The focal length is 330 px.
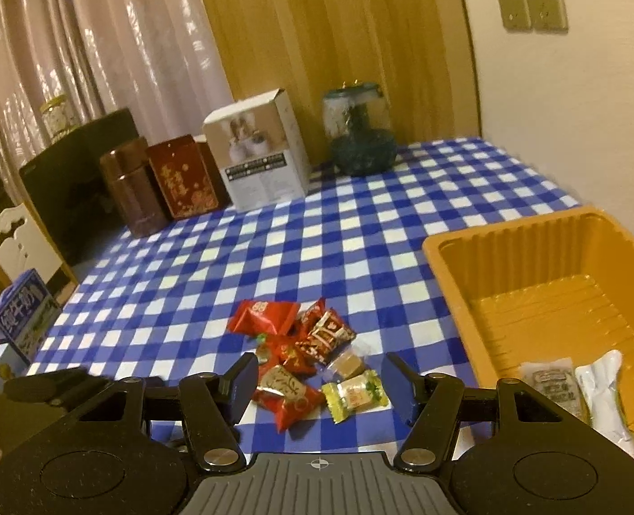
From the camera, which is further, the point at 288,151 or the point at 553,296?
the point at 288,151

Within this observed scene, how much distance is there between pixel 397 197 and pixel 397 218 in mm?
68

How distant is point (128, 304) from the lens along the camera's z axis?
0.453m

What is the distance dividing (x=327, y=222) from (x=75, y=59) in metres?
1.633

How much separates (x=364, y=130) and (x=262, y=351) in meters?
0.429

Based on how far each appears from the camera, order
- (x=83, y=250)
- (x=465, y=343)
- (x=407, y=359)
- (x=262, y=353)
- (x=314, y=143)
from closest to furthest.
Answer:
(x=465, y=343), (x=407, y=359), (x=262, y=353), (x=314, y=143), (x=83, y=250)

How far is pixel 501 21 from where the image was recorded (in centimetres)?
42.2

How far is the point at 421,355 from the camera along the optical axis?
26.7 cm

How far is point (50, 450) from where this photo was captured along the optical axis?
0.043 meters

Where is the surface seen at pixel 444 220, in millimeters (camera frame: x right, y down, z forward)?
(170, -51, 428)

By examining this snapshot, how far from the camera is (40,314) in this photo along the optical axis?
2.442 ft

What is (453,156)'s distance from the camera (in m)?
0.600

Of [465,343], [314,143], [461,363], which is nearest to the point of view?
[465,343]

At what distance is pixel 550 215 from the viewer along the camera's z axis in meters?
0.272

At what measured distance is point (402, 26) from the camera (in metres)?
0.545

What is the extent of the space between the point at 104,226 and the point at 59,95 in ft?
1.535

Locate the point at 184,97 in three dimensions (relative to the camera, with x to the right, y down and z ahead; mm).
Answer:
(-617, -758, 1370)

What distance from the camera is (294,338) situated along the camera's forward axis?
0.311 metres

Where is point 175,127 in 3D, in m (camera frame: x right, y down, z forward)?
(-0.674, -0.632, 1.438)

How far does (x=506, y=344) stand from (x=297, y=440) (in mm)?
190

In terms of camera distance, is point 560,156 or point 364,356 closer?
point 364,356

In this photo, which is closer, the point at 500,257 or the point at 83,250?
the point at 500,257

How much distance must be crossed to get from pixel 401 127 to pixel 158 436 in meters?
0.689
